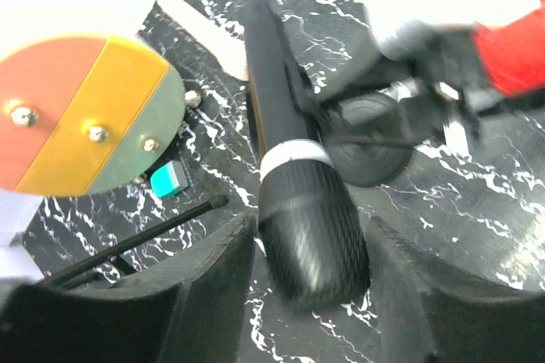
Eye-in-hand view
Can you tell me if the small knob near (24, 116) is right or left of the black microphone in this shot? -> left
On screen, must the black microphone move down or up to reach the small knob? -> up
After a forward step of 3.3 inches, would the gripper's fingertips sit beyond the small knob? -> No.
